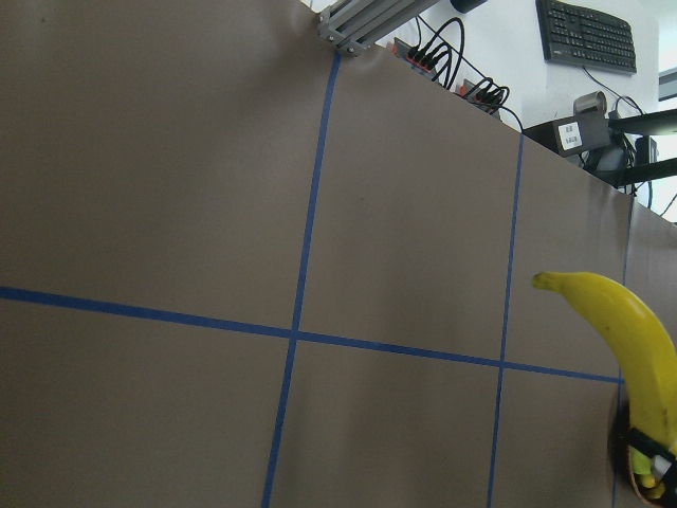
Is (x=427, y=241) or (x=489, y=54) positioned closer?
(x=427, y=241)

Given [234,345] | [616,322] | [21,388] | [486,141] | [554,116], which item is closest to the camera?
[616,322]

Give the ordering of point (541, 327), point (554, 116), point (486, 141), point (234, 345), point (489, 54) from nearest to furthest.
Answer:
1. point (234, 345)
2. point (486, 141)
3. point (541, 327)
4. point (489, 54)
5. point (554, 116)

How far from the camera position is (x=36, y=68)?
0.435m

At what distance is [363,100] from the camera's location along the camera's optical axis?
654 mm

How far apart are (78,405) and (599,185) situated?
39.32 inches

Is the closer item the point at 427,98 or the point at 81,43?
the point at 81,43

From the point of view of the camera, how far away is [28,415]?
41.6 cm

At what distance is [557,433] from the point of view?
0.872 meters

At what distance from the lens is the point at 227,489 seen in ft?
1.688

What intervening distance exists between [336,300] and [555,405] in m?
0.515

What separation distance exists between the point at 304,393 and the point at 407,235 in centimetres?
25.9

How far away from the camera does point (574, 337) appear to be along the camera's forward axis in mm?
923

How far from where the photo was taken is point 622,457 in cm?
100.2

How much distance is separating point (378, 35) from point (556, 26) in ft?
2.430

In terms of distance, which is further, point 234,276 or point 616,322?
point 234,276

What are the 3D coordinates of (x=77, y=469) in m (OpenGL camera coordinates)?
(-0.232, -0.190, -0.435)

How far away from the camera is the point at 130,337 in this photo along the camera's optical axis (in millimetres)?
468

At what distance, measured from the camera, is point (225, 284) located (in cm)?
52.7

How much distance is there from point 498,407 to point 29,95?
2.427 feet

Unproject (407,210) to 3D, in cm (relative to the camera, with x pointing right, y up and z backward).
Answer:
(9.7, 6.5, -69.0)

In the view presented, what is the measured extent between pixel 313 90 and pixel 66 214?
1.047 feet

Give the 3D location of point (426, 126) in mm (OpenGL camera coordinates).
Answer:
(130, 190, -721)
